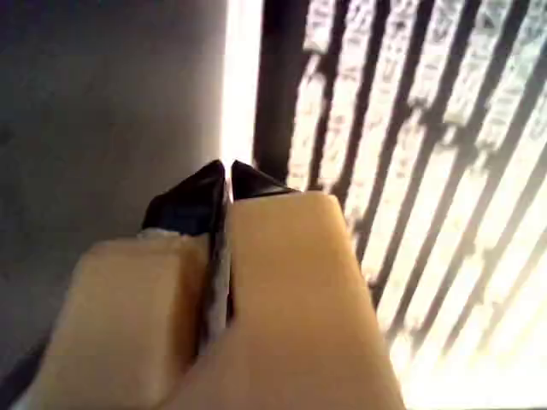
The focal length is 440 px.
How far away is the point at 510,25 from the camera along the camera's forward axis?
43.1 cm

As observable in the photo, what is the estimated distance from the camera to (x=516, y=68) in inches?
17.73

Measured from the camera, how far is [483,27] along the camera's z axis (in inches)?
17.32

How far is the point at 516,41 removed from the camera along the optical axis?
437mm
